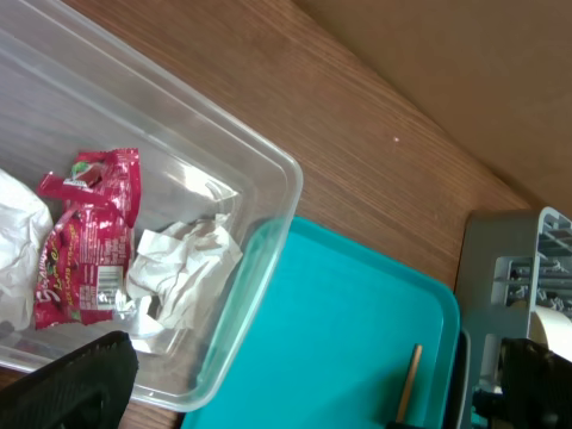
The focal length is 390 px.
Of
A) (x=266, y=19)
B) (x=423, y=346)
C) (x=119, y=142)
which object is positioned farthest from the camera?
(x=423, y=346)

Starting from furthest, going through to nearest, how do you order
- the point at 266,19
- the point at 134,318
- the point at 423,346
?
the point at 423,346 → the point at 266,19 → the point at 134,318

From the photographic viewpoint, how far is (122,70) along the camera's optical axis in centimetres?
27.3

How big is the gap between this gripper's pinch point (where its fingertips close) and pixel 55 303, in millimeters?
233

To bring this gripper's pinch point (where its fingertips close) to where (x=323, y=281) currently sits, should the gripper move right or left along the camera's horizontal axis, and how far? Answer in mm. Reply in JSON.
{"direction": "right", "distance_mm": 33}

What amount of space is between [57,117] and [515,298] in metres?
0.49

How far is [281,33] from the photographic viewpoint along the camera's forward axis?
42.6 cm

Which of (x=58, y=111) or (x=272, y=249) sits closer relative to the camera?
(x=272, y=249)

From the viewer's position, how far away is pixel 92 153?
1.000 ft

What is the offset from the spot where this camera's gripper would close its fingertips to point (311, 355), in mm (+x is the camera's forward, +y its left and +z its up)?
(299, -19, -110)

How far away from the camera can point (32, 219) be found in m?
0.28

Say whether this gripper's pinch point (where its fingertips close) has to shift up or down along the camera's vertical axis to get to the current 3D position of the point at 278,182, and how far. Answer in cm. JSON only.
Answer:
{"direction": "up", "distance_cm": 5.9}

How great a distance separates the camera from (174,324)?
307mm

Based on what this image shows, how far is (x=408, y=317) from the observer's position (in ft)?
1.49

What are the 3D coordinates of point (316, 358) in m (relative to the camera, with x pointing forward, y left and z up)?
(0.395, -0.032, -0.148)

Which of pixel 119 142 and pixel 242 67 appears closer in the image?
pixel 119 142

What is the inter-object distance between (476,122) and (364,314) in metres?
0.29

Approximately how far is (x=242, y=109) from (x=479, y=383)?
0.41m

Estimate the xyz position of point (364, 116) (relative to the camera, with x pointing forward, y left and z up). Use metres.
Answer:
(0.465, -0.096, 0.119)

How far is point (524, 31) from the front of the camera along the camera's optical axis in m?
0.35

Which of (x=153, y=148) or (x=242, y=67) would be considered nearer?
(x=153, y=148)

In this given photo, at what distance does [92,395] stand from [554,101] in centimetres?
49.5

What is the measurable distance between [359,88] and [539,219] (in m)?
0.27

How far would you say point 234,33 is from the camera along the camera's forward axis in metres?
0.40

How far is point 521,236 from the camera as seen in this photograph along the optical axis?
450 mm

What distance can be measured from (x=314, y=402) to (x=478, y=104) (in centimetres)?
39.3

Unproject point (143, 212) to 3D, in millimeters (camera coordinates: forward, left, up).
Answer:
(344, 121, 1)
